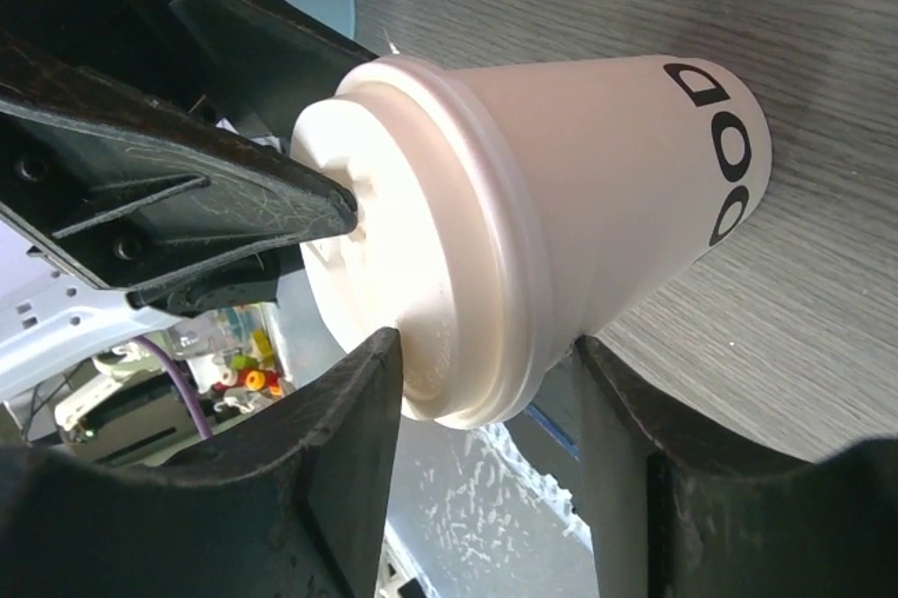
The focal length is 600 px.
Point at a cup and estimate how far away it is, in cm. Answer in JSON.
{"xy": [549, 180], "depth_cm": 12.3}
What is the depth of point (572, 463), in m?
0.328
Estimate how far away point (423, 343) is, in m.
0.132
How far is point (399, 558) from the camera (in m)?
0.732
